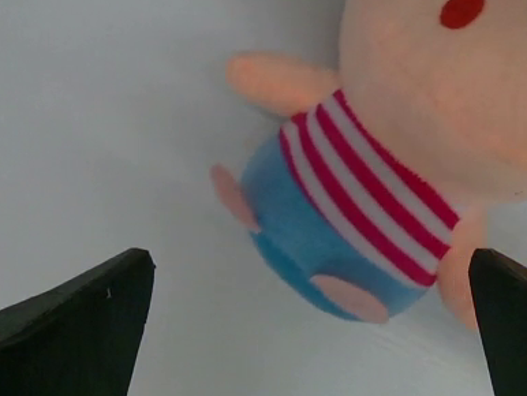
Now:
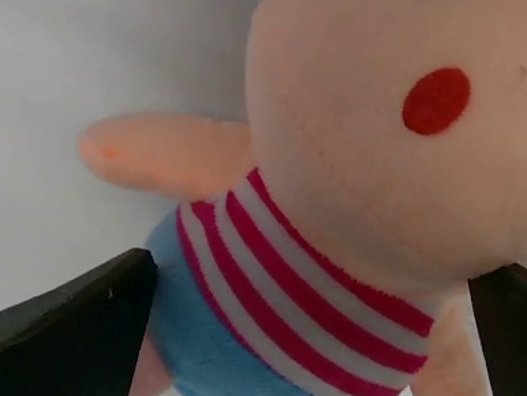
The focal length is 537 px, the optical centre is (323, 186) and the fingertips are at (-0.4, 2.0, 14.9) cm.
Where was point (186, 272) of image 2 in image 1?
[280, 156]
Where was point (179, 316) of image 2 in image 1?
[271, 185]
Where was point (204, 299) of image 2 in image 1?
[290, 172]
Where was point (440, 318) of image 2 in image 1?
[465, 219]
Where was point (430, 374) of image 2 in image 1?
[451, 263]
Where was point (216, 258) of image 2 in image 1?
[303, 146]
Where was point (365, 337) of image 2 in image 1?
[401, 210]
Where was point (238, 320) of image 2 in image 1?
[311, 187]
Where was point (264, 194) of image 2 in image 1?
[343, 103]
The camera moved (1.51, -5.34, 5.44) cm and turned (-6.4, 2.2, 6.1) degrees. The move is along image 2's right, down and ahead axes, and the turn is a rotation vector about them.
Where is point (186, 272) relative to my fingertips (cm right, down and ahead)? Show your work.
In image 1: (280, 156)
Lens distortion: small
Corrected for the turn = (280, 156) rotated by (6.4, -2.2, -6.1) degrees = (252, 101)
Shift in y = 101 - 272 = -171 px
Pixels from centre = 101 - 186 = -85 px
Depth = (focal length · move down - pixels from centre · move ahead) / shift = (537 · (-5.34) - (-85) · 5.44) / (-171) = (-2867.58 - (-462.4)) / (-171) = -2405.18 / (-171) = 14.1 cm
Right of the camera = (x - centre x) · depth / focal length = (186 - 323) · 14.1 / 537 = -3.6 cm
Down from the camera = (y - centre y) · depth / focal length = (272 - 186) · 14.1 / 537 = 2.3 cm
Offset = (right, down, depth) - fingertips = (-3.6, 2.3, 14.1) - (-0.4, 2.0, 14.9) = (-3.2, 0.3, -0.8) cm
Between the fingers? maybe
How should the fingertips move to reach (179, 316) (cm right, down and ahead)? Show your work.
In image 1: (271, 185)
Lens distortion: small
Corrected for the turn = (271, 185) rotated by (6.4, -2.2, -6.1) degrees = (247, 131)
Shift in y = 131 - 316 = -185 px
Pixels from centre = 131 - 186 = -55 px
Depth = (focal length · move down - pixels from centre · move ahead) / shift = (537 · (-5.34) - (-55) · 5.44) / (-185) = (-2867.58 - (-299.2)) / (-185) = -2568.38 / (-185) = 13.9 cm
Right of the camera = (x - centre x) · depth / focal length = (179 - 323) · 13.9 / 537 = -3.7 cm
Down from the camera = (y - centre y) · depth / focal length = (316 - 186) · 13.9 / 537 = 3.4 cm
Offset = (right, down, depth) - fingertips = (-3.7, 3.4, 13.9) - (-0.4, 2.0, 14.9) = (-3.3, 1.4, -1.0) cm
Between the fingers? maybe
